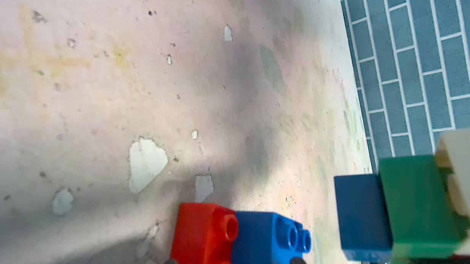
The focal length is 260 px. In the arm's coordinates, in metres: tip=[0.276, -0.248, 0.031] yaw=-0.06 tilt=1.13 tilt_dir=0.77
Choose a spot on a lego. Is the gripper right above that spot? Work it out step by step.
Lego: at (273, 239)
Going straight down, the gripper lands at: (233, 262)
Error right in the image ≈ 0.005 m
Error up in the image ≈ 0.008 m
Image right, in the arm's axes = (cos(yaw), sin(yaw)) = (cos(-0.06), sin(-0.06)) = (0.998, -0.060)
Image up, in the arm's axes = (-sin(yaw), cos(yaw)) = (0.060, 0.998)
Move = error right × image right + error up × image up = 0.005 × (0.998, -0.060) + 0.008 × (0.060, 0.998) = (0.005, 0.008) m
Goal = tip + move = (0.276, -0.248) + (0.005, 0.008) = (0.281, -0.240) m
Distance to move = √(0.005² + 0.008²) = 0.009 m
Lined up (within 0.02 m)? 0.009 < 0.02, so yes
